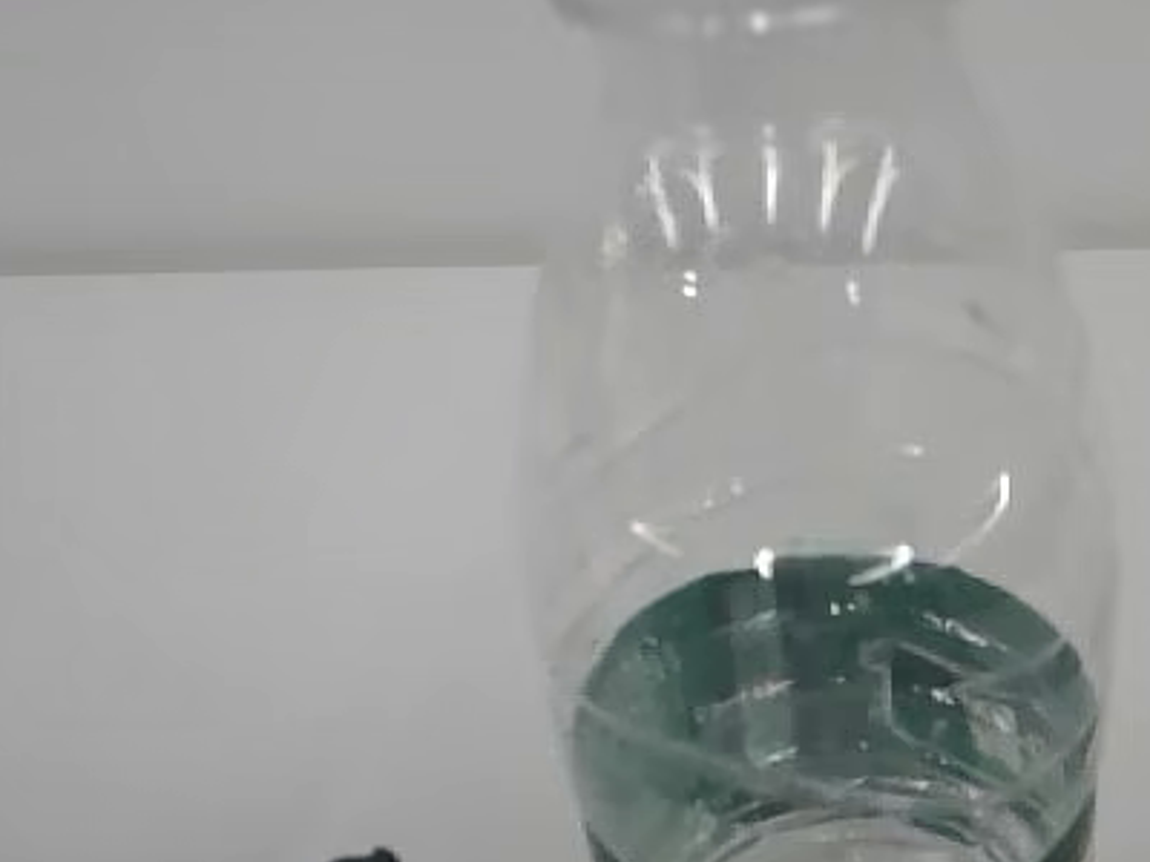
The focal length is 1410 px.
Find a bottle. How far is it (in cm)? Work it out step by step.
Pixel: (817, 544)
Edges: (541, 633), (1108, 633)
Size in the image = 1108 - 541 = 567 px
Actual size ~ 11.6 cm
Depth = focal length * actual size / size in the image = 1410 * 11.6 / 567 = 28.8 cm
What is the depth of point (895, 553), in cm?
30.8
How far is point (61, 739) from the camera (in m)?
0.285
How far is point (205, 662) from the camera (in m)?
0.299
